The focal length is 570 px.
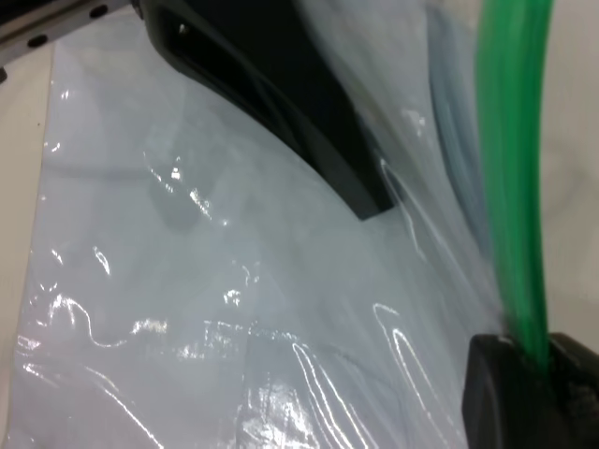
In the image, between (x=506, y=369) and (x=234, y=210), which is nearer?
(x=506, y=369)

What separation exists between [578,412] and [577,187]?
0.152 m

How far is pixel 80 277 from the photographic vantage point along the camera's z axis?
0.272 metres

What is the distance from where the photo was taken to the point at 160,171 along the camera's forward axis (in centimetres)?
27.8

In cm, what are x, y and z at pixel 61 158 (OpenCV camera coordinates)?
(-11.9, -3.6, 29.3)

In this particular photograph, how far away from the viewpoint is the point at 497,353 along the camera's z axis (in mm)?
120

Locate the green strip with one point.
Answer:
(509,168)

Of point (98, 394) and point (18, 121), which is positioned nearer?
point (98, 394)

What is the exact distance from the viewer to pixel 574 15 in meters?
0.252

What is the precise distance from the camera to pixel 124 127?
0.290 metres

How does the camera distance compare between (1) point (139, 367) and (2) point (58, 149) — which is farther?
(2) point (58, 149)

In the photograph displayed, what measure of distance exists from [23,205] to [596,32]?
283 millimetres

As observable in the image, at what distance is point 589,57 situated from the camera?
244 mm

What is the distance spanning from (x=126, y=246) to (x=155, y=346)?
55mm

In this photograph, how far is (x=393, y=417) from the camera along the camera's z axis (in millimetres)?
203

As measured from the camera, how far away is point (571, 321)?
0.211m

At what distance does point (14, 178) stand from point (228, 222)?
0.131 m

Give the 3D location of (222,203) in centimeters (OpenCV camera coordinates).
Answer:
(-3.3, -1.2, 25.7)
